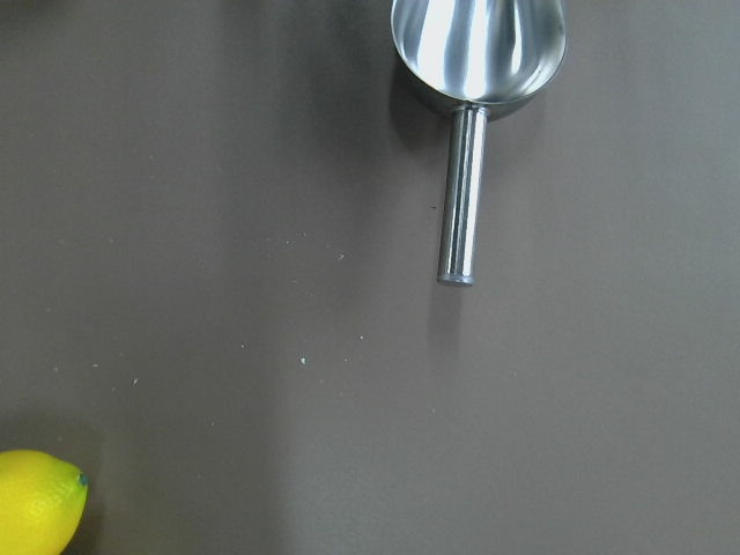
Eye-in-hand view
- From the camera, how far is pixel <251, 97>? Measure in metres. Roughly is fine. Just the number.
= 0.32
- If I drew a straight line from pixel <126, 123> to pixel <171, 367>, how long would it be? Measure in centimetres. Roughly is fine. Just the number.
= 15
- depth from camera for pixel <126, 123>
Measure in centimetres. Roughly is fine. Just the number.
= 31
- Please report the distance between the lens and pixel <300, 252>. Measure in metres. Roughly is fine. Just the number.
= 0.32
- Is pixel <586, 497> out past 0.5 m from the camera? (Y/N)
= N
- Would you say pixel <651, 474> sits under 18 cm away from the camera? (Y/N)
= N
